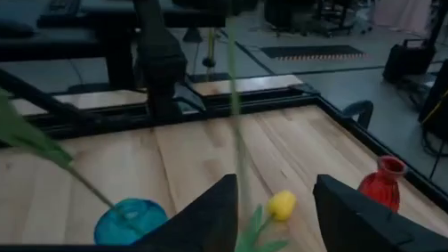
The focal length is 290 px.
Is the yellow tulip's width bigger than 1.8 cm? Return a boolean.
true
